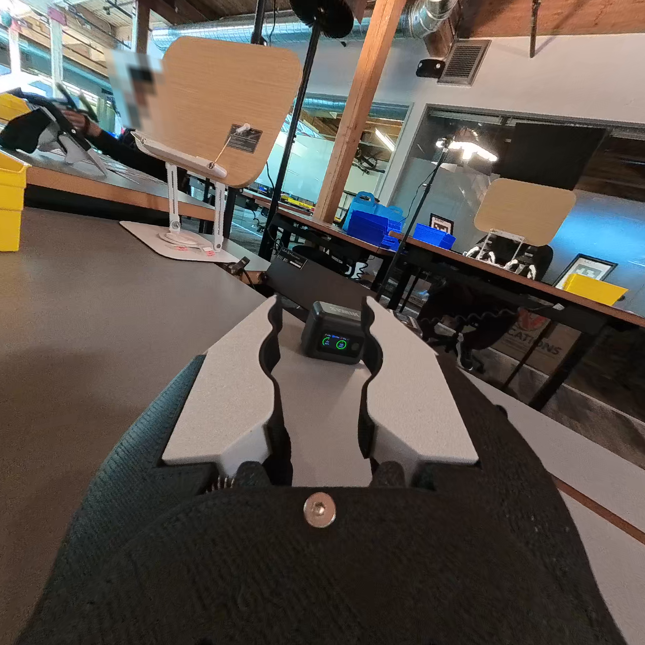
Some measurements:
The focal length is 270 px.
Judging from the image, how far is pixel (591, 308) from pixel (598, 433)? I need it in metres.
1.67 m.

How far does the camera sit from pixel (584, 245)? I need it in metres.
2.77 m.

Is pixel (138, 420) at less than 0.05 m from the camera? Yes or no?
No.

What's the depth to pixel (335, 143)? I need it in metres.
2.69 m.

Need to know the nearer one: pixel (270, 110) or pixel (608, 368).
Pixel (270, 110).

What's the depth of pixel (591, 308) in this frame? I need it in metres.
1.16 m.

